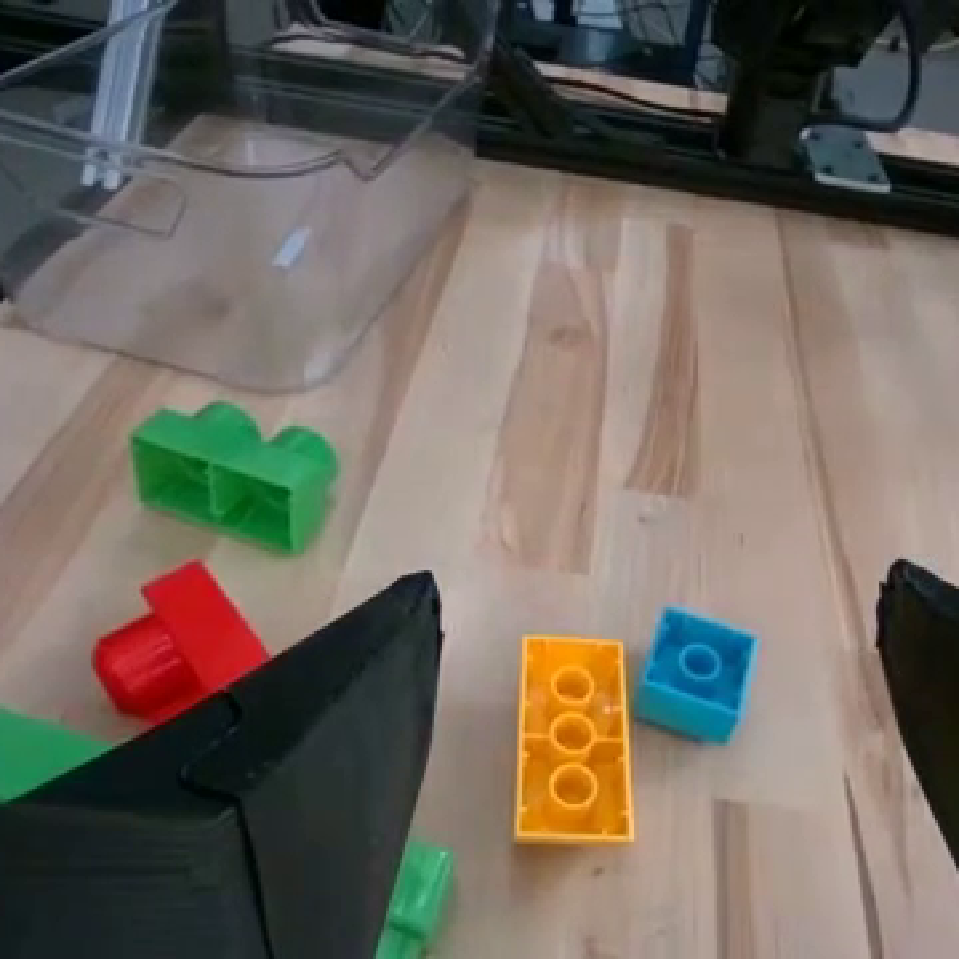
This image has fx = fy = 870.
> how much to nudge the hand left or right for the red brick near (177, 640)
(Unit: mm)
130mm to the left
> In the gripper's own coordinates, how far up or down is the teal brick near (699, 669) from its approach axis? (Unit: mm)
103mm down
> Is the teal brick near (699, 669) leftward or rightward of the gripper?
right
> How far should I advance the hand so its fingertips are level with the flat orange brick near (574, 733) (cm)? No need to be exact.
12cm
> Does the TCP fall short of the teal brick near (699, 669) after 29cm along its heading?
nope
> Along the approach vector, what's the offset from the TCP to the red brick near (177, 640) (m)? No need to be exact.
0.12m
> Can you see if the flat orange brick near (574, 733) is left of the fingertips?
yep
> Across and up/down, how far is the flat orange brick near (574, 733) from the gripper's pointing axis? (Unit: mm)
17mm to the left, 107mm down
